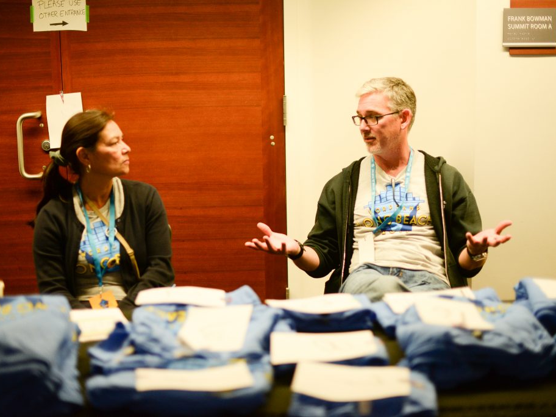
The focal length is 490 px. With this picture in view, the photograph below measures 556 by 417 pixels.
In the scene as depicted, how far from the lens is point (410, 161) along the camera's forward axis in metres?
1.95

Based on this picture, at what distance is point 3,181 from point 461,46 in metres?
2.51

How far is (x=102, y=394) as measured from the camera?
0.71 metres

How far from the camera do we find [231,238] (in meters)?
2.82

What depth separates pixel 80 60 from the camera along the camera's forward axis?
2.69 m

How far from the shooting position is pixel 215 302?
39.8 inches

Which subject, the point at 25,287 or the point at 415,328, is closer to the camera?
the point at 415,328

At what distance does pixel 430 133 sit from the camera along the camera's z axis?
2498 millimetres

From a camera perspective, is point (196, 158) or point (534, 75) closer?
point (534, 75)

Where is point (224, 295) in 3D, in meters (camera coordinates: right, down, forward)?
(-0.11, 0.19, 1.06)

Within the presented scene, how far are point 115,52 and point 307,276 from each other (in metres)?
1.64

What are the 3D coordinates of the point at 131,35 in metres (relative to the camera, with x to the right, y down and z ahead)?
(-0.80, -0.94, 2.68)

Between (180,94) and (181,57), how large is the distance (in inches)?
7.8

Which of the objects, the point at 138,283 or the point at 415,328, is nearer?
the point at 415,328

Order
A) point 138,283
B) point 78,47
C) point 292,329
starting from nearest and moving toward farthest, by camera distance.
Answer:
point 292,329
point 138,283
point 78,47

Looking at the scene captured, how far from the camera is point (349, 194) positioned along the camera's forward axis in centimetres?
198

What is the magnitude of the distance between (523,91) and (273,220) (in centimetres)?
141

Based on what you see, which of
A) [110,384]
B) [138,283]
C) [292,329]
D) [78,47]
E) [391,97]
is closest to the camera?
[110,384]

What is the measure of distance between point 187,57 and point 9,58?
0.97 meters

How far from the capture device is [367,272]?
5.78 feet

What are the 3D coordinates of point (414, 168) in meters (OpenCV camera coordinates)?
(0.55, -0.16, 1.97)

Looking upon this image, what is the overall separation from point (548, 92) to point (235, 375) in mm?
2123

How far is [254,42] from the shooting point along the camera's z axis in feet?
8.90
